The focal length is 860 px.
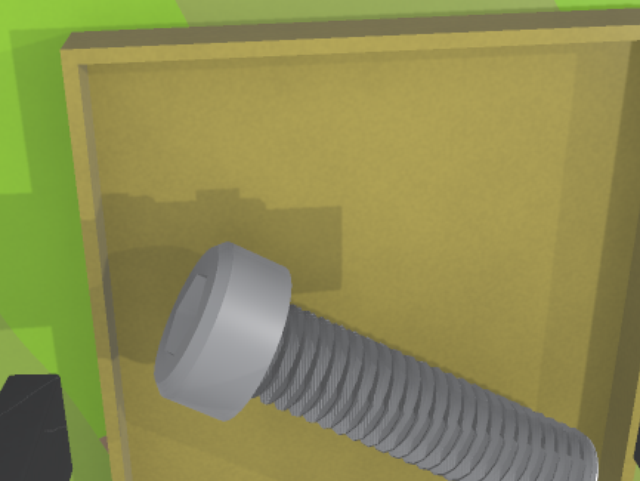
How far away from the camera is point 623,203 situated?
142 millimetres

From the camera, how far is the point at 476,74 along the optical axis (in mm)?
130

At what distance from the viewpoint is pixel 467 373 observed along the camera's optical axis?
0.154 meters

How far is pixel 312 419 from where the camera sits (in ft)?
0.433

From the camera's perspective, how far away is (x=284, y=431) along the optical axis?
15.5 centimetres

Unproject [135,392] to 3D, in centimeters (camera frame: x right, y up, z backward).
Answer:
(-3.2, -2.6, -14.8)

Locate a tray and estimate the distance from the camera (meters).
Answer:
(396,243), 0.141 meters

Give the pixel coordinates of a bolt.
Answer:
[359,389]

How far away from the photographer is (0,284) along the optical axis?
0.139 metres

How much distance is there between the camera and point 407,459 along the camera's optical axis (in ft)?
0.456

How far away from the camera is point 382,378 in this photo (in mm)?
132

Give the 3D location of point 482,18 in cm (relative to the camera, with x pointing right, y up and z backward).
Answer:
(2.4, 3.2, -12.6)
